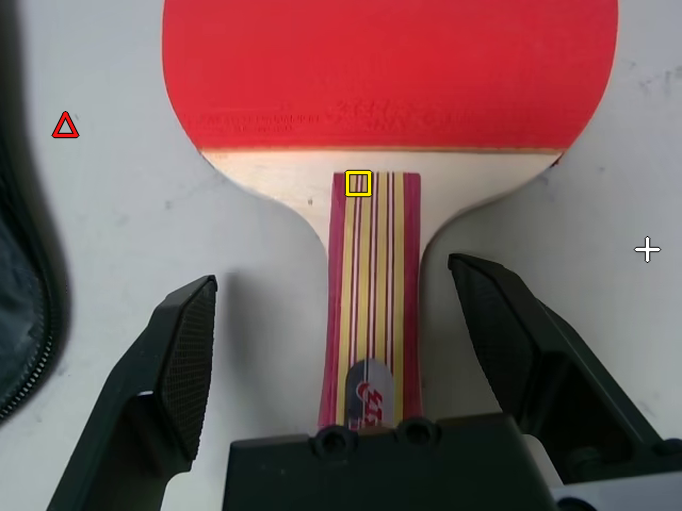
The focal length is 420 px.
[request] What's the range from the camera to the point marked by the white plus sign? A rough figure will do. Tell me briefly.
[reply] Maybe 149 millimetres.
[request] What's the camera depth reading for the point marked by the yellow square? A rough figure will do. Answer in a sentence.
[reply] I'd say 148 millimetres.
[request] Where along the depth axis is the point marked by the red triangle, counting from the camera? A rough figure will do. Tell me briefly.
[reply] Roughly 170 millimetres.
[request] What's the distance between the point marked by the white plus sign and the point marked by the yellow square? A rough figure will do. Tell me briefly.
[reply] approx 106 millimetres
